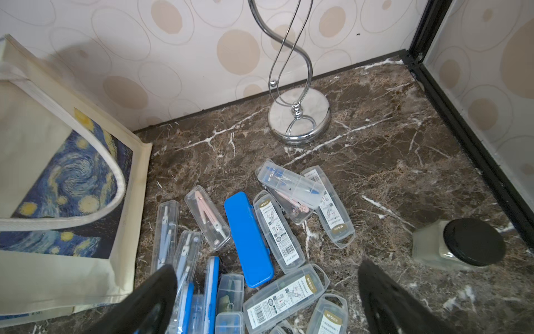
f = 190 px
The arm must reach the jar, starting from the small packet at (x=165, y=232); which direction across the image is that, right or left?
right

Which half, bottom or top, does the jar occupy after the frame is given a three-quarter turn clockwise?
top

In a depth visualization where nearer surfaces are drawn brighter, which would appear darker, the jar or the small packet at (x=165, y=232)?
the small packet

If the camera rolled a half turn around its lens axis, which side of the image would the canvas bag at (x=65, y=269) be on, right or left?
right

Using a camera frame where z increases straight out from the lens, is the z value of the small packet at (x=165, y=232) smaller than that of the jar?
no

